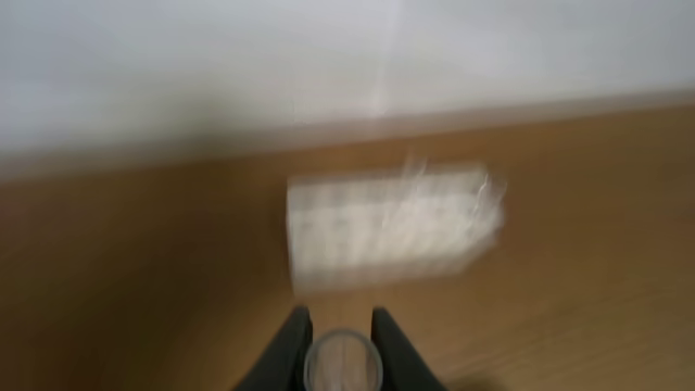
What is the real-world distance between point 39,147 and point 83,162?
4.2cm

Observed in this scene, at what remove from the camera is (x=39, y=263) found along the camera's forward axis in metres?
0.352

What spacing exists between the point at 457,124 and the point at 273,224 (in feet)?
0.928

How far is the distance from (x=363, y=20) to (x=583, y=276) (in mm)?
358

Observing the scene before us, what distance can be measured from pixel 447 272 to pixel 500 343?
0.084 m

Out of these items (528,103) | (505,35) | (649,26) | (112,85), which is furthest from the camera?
(528,103)

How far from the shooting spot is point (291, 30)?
315mm

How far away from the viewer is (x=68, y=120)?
0.361 metres

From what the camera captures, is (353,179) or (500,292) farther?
(353,179)

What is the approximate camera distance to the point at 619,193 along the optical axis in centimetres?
44.3

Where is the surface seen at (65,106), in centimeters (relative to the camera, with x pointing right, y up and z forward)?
(-27.4, 8.9, 34.6)

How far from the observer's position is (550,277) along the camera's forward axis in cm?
38.3

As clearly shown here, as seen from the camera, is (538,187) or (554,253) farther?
(538,187)

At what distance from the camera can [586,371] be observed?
0.339 meters

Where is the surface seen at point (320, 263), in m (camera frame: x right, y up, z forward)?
(-0.021, -0.070, 0.370)

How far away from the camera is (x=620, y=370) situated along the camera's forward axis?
0.341m

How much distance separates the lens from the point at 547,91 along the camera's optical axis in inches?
18.11

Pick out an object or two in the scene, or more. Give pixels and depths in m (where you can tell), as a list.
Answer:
- blurred rack (391,227): 0.330 m
- clear test tube (342,362)
